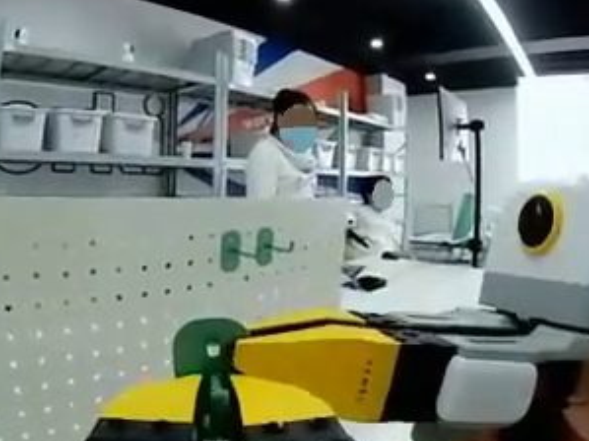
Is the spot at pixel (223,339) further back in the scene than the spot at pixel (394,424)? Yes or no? no
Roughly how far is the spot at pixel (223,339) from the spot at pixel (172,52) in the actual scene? 3.380 metres
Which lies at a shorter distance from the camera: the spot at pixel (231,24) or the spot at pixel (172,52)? the spot at pixel (172,52)
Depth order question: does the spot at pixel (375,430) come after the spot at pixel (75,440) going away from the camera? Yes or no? yes
